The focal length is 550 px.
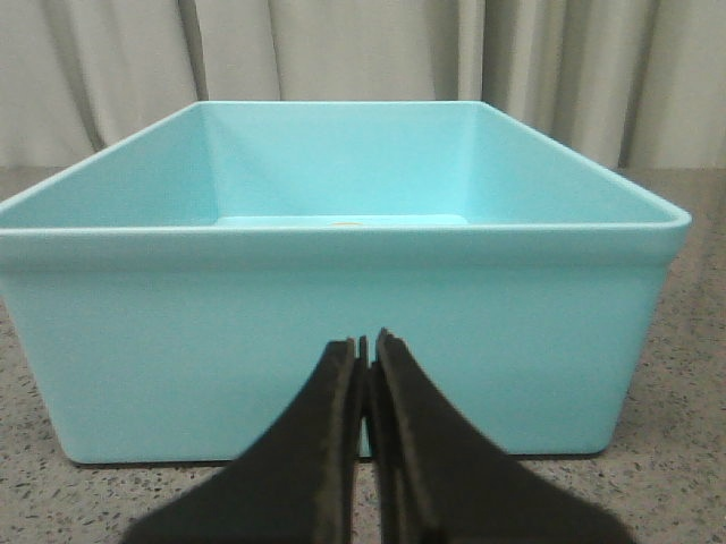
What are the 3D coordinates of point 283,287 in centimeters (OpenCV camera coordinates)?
(-2.7, 1.4, 18.6)

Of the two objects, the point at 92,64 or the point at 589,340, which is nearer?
the point at 589,340

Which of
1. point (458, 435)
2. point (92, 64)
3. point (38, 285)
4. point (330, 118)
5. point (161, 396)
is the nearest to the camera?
point (458, 435)

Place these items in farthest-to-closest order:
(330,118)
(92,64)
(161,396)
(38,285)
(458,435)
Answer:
(92,64) → (330,118) → (161,396) → (38,285) → (458,435)

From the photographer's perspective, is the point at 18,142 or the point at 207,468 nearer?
the point at 207,468

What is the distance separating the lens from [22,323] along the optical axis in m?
0.190

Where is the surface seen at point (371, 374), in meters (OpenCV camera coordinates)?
(0.002, 0.028, 0.120)

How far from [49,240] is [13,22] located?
568mm

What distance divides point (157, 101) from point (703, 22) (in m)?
0.618

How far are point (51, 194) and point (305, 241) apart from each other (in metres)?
0.119

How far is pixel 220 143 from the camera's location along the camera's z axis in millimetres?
467

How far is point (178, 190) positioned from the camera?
383 millimetres

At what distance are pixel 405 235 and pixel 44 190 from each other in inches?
5.81

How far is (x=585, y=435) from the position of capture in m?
0.221

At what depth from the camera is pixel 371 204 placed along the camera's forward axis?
49.4 cm

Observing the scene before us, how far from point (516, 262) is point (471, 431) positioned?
112mm

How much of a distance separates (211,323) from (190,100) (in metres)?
0.503

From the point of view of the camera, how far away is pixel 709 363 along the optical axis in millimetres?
285

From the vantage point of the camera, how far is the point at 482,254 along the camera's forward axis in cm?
18.2

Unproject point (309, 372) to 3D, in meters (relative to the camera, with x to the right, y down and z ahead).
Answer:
(-0.020, 0.046, 0.203)

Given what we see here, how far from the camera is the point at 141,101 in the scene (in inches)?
24.88

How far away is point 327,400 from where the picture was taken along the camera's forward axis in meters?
0.091

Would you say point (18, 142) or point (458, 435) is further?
point (18, 142)
